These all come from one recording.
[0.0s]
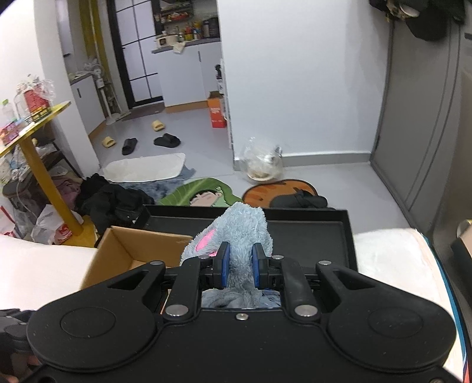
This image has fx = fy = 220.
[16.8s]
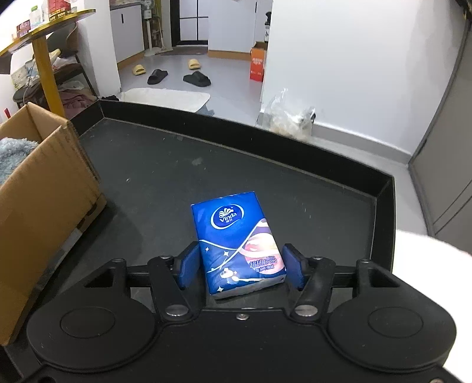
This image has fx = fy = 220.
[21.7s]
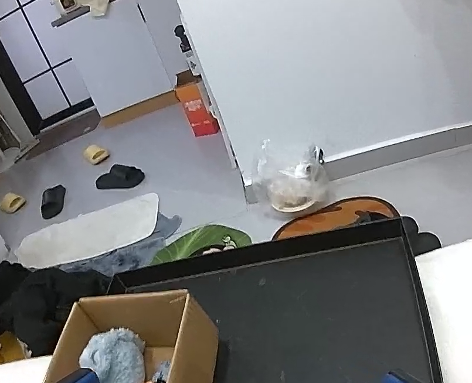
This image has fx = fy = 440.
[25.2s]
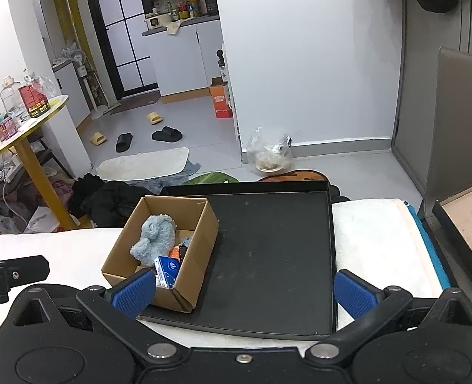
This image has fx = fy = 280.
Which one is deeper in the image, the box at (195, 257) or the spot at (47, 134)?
The spot at (47, 134).
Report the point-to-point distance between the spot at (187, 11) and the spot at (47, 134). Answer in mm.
1668 millimetres.
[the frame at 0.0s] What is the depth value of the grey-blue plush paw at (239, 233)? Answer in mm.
134 millimetres.
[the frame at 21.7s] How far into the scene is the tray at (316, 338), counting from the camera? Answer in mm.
432 millimetres.
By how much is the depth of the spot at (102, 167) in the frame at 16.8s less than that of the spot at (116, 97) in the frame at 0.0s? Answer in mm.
2085 millimetres.
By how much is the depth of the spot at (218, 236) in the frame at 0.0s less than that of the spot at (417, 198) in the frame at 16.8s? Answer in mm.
686 millimetres.
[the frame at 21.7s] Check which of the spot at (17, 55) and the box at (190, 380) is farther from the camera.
The spot at (17, 55).
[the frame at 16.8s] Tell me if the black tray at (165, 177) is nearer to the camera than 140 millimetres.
No.
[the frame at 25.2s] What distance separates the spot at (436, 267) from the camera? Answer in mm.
386 millimetres.
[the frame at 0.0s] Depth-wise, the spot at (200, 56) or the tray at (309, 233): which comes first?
The tray at (309, 233).
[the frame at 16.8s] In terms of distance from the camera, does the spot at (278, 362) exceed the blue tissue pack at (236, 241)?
No.
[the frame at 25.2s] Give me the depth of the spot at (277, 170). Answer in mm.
1355 millimetres.
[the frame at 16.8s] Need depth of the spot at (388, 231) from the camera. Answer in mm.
135 millimetres.
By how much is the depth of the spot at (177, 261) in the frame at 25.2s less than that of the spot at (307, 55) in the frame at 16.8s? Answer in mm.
297 millimetres.
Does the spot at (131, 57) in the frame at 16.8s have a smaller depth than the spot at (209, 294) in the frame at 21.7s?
No.
